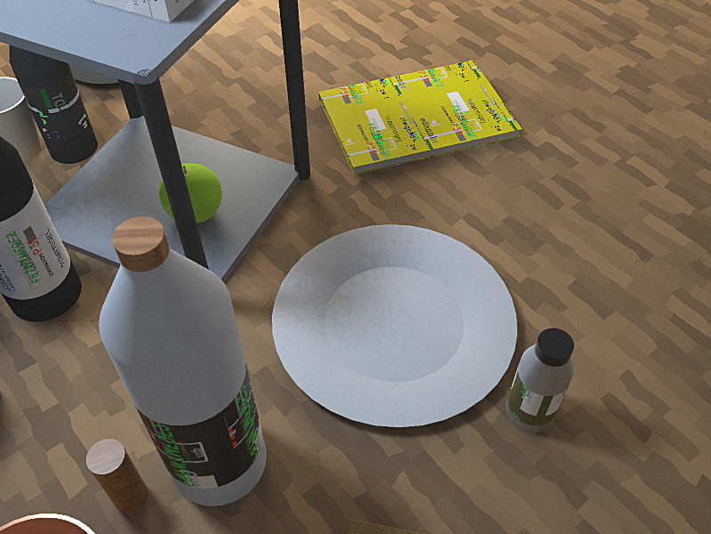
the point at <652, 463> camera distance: 66.4 cm
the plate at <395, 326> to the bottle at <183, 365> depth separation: 29.2 cm
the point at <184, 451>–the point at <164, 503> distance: 11.8 cm
